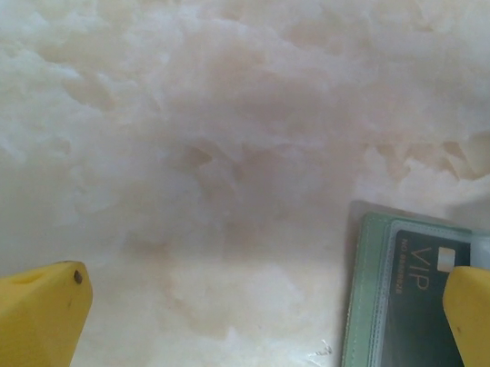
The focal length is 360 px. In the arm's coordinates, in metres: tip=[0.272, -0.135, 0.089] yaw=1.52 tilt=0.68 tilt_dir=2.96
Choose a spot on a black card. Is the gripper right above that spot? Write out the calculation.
Black card: pixel (419, 340)
Where the gripper would land: (248, 259)
Gap right in the picture ~ 0.080 m
Gap up in the picture ~ -0.036 m
Picture right, in the arm's axes = (cos(yaw), sin(yaw)) = (cos(1.52), sin(1.52)) = (0.051, 0.999)
Picture up, in the arm's axes = (-sin(yaw), cos(yaw)) = (-0.999, 0.051)
Move = gap right * picture right + gap up * picture up = 0.080 * (0.051, 0.999) + (-0.036) * (-0.999, 0.051) = (0.040, 0.078) m
New position = tip + move = (0.272, -0.135) + (0.040, 0.078) = (0.312, -0.057) m
Distance to move = sqrt(0.040**2 + 0.078**2) = 0.088 m
Lined up (within 0.02 m)? 0.088 >= 0.02, so no
